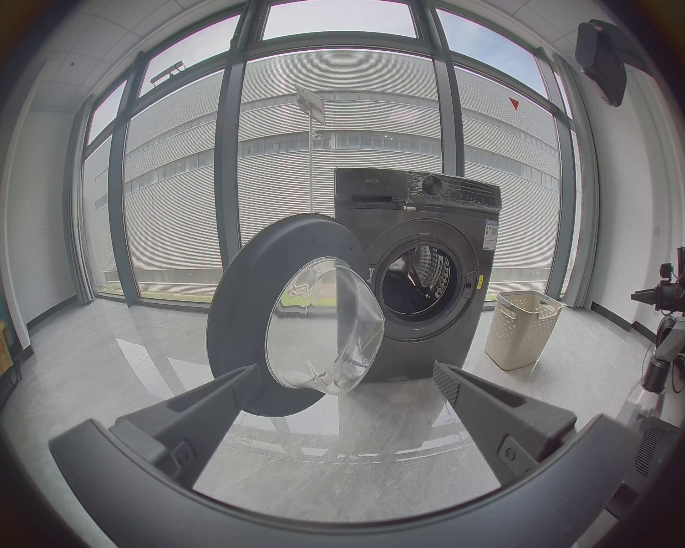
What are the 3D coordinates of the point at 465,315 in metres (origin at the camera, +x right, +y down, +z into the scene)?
(0.485, 0.166, 0.634)

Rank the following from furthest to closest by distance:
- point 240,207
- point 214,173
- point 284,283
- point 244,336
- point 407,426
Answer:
point 240,207, point 214,173, point 407,426, point 284,283, point 244,336

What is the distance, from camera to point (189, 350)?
0.86m

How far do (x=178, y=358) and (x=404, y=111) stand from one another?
2.07m

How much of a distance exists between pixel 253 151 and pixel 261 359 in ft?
4.32

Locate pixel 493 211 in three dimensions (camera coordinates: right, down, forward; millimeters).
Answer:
(524, -216, 509)

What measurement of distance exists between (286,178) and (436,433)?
1.50 metres

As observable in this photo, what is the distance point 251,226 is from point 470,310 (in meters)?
1.34

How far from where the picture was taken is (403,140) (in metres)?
1.02

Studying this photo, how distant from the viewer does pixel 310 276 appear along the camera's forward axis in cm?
33.5

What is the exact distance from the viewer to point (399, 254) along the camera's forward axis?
57.0 centimetres

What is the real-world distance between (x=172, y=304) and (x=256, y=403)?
172.4cm

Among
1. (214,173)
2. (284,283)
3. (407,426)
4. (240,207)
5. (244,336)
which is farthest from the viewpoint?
(240,207)

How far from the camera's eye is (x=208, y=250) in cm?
122.6

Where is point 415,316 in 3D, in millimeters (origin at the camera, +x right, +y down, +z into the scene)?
(289, 168, 691)

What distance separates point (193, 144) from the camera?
0.98m

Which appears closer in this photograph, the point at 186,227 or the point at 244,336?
the point at 244,336

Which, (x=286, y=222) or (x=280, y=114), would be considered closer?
(x=286, y=222)

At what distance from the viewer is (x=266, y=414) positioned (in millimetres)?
280

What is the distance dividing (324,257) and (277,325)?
156 millimetres

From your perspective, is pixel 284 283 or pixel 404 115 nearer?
pixel 284 283

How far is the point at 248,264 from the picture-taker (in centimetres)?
23.8

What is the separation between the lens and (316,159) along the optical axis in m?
1.06
